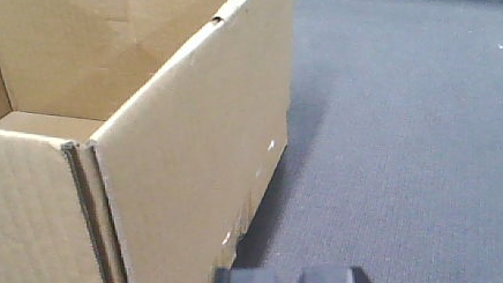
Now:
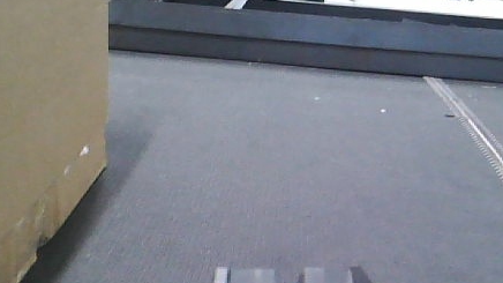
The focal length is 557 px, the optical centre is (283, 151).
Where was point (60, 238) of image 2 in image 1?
[253, 230]
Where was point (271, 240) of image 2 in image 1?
[449, 250]
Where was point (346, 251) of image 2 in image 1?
out of view
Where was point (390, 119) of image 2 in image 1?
out of view
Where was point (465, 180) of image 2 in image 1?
out of view
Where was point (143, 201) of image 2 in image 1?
[323, 191]
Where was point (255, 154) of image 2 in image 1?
[432, 130]
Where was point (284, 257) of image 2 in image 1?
[462, 272]
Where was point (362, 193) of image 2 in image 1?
out of view
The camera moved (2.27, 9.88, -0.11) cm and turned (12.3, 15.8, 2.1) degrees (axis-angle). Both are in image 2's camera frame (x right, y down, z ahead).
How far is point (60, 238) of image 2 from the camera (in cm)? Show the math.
In image 1: (253, 230)
Lens distortion: small
Corrected for the turn = (253, 230) rotated by (-12.3, -15.8, -2.1) degrees = (91, 371)
Shift in y = 371 - 238 = 133 px
Pixels from centre = 371 - 151 = 220 px
Depth = (focal length · move down - pixels from centre · move ahead) / shift = (557 · 9.88 - 220 · (-0.11)) / 133 = (5503.16 - (-24.2)) / 133 = 5527.36 / 133 = 41.6 cm
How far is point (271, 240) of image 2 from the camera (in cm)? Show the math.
In image 1: (449, 250)
Lens distortion: small
Corrected for the turn = (449, 250) rotated by (-12.3, -15.8, -2.1) degrees = (301, 370)
Shift in y = 370 - 240 = 130 px
Pixels from centre = 370 - 151 = 219 px
Depth = (focal length · move down - pixels from centre · move ahead) / shift = (557 · 9.88 - 219 · (-0.11)) / 130 = (5503.16 - (-24.09)) / 130 = 5527.25 / 130 = 42.5 cm
